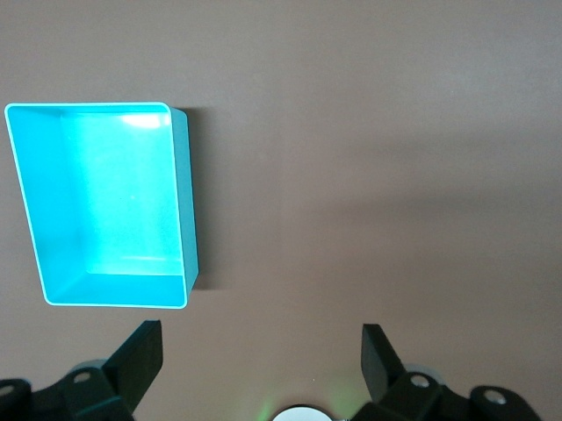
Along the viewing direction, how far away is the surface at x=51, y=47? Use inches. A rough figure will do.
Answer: 22
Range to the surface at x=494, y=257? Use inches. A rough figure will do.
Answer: 24
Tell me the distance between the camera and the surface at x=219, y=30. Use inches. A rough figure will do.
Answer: 21
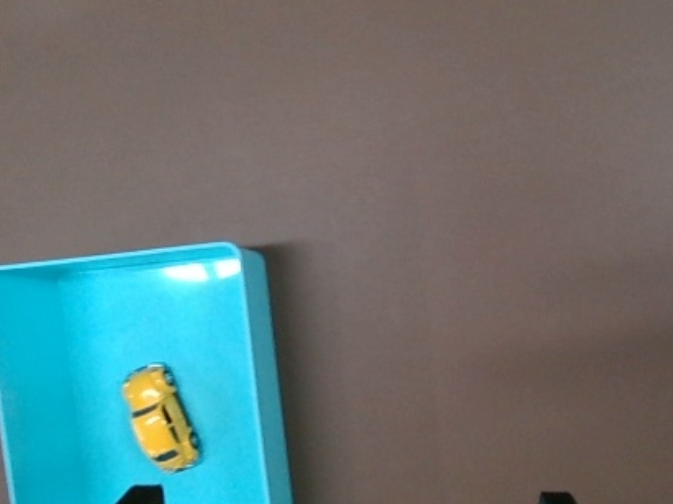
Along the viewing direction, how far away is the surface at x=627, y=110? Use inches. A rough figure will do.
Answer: 23
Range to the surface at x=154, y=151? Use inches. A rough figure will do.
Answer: 26
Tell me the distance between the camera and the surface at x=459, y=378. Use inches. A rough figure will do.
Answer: 24
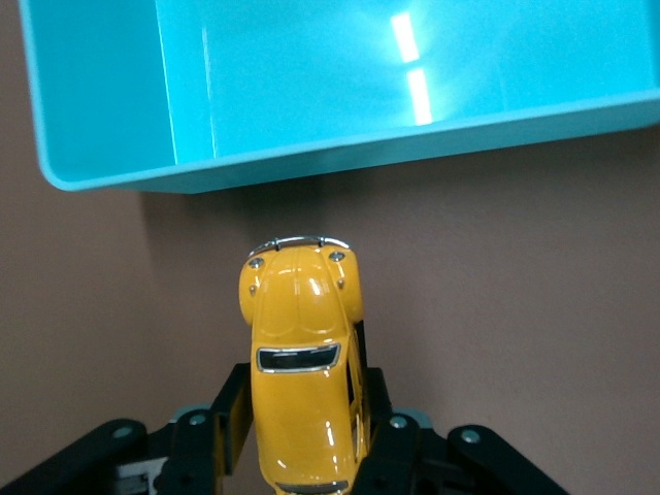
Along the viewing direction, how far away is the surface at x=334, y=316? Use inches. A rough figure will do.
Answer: 6
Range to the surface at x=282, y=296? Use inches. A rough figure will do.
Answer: 6
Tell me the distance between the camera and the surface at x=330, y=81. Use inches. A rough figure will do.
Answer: 10
